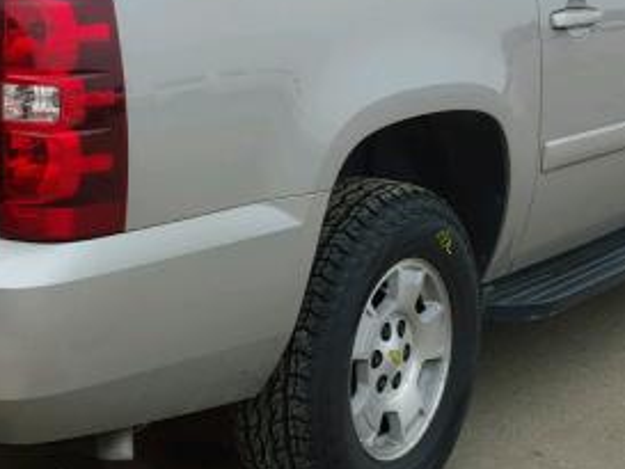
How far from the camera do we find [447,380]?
12.0 feet

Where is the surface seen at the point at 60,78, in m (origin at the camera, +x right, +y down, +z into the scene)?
(-0.46, -0.28, 2.48)

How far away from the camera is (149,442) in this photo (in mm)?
3985

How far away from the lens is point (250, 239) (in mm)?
2880

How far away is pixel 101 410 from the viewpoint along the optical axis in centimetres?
277

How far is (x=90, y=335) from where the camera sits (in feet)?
8.56

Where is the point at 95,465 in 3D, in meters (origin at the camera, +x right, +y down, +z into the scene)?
(-0.60, 0.63, 3.79)

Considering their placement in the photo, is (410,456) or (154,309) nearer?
(154,309)

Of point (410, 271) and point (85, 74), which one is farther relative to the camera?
point (410, 271)

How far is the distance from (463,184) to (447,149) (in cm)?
11

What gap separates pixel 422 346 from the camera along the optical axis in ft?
11.8

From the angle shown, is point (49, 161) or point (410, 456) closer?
point (49, 161)

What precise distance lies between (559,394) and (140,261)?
2.19 metres

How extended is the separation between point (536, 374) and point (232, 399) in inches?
74.0

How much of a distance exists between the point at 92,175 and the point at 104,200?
0.06 metres

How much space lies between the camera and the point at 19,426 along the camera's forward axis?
2672 millimetres

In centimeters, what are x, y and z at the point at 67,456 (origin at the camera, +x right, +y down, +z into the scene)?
(-68, 62, 385)

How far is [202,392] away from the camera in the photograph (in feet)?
9.68

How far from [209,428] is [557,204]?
47.9 inches

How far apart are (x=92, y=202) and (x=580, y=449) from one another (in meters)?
2.01

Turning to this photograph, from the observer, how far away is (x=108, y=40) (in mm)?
2545
